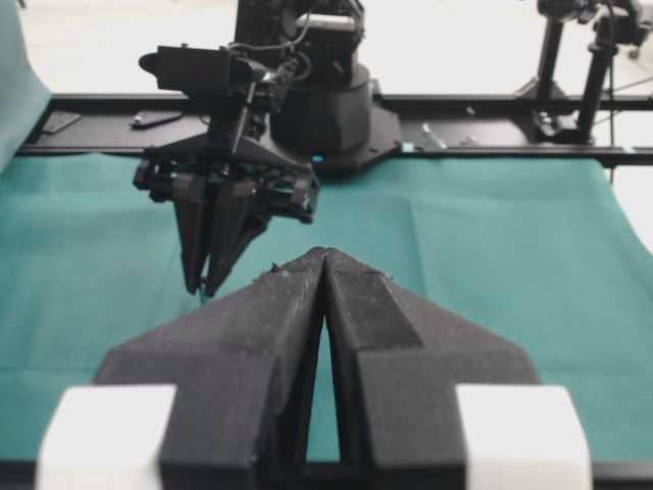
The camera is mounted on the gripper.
(1) Say which is more distant from the camera: point [583, 280] or point [230, 180].
Solution: point [583, 280]
(2) Say which is more distant from the camera: point [314, 267] or point [456, 169].
Solution: point [456, 169]
(3) Say which is more distant from the camera: point [19, 46] or point [322, 471].
Solution: point [19, 46]
(4) Point [73, 142] — depth?
Solution: Its depth is about 28.4 in.
